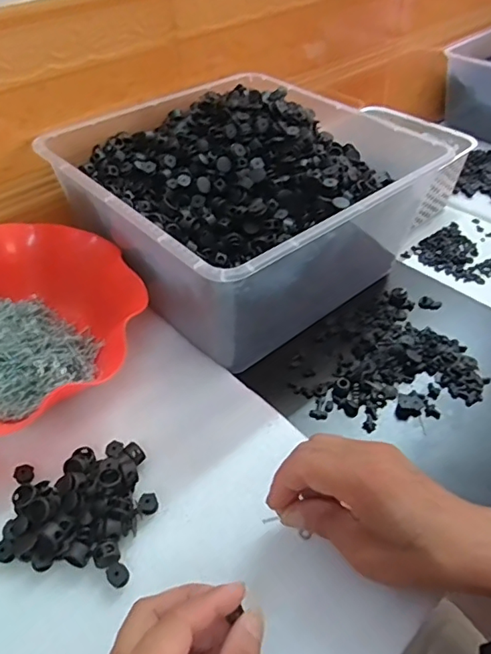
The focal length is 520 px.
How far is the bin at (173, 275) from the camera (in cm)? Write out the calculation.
Edge pixels: (165, 320), (434, 138)
True size ≈ 33.5 cm
Size in the image = √((434 - 165)² + (320 - 138)²) = 325 px
Depth = focal length · true size / size in the image = 520 · 33.5 / 325 = 53.6 cm
